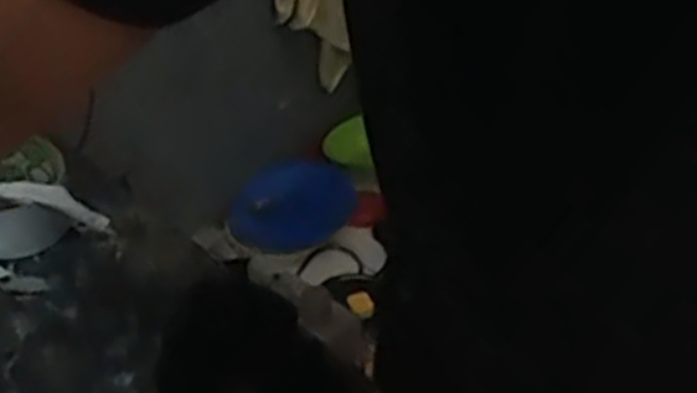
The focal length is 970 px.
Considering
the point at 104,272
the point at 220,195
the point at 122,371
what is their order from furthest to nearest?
the point at 220,195 > the point at 104,272 > the point at 122,371

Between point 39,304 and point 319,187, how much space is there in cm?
113.5

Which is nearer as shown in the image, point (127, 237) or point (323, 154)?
point (127, 237)

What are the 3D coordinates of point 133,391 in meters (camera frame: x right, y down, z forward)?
(-0.135, 0.122, 0.599)

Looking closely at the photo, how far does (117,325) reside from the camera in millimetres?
635

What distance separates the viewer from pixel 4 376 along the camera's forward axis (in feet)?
1.97

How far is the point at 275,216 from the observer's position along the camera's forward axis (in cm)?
171.6

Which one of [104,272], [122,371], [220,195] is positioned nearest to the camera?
[122,371]

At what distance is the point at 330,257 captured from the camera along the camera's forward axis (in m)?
1.70

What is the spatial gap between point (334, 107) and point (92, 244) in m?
1.17

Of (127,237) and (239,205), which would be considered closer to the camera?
(127,237)

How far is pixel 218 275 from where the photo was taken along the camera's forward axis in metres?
0.68

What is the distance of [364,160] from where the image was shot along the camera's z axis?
1.82m

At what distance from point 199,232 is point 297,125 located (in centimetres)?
27.3

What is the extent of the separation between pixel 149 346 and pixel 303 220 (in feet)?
3.60

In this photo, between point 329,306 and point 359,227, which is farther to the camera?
point 359,227

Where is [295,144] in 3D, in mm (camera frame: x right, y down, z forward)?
(-97, -96, 1779)

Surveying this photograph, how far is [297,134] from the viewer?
1778 millimetres

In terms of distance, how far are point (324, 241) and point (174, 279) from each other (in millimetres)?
1043

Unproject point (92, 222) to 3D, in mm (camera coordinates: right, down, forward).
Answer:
(-180, 18, 674)

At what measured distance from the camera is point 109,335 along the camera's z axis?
0.63 meters

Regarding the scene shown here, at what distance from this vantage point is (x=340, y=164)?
5.916 feet

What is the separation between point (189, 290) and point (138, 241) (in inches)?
2.51
